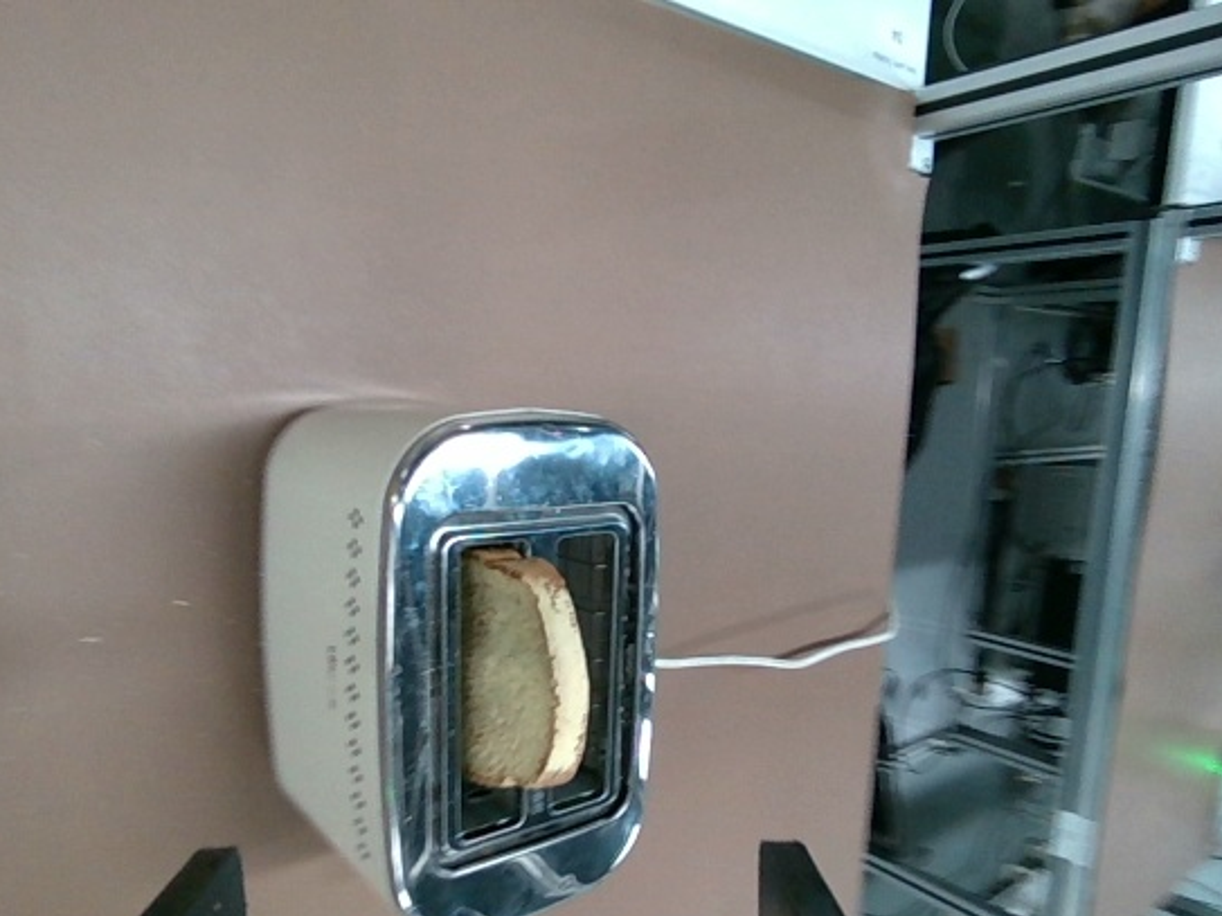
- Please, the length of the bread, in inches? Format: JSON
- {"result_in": 4.0}
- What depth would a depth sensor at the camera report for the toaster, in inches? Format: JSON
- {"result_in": 14.2}
